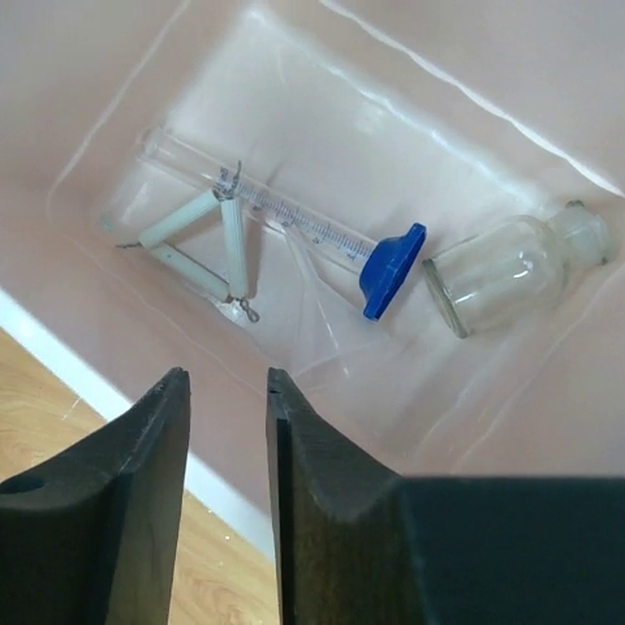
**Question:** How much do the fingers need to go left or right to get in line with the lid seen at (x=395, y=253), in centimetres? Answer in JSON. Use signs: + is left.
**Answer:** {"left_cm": -7.5}

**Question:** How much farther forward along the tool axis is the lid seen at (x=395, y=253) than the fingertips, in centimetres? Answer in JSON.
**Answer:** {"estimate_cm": 11.3}

